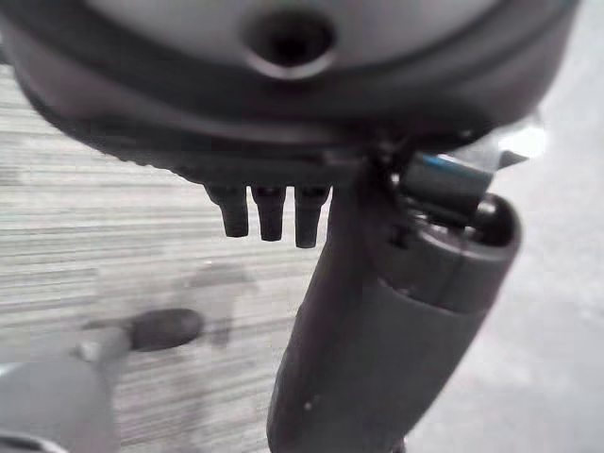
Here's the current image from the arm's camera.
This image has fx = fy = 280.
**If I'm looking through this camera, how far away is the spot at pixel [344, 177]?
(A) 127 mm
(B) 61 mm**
B

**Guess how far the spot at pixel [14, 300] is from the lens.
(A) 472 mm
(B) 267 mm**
A

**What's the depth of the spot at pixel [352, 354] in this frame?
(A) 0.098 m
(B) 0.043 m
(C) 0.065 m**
C

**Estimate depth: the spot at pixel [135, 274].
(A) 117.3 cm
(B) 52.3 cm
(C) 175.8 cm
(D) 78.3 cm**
B

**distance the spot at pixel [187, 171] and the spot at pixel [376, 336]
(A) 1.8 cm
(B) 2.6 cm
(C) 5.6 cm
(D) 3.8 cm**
C

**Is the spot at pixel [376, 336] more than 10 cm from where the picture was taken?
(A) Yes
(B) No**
B

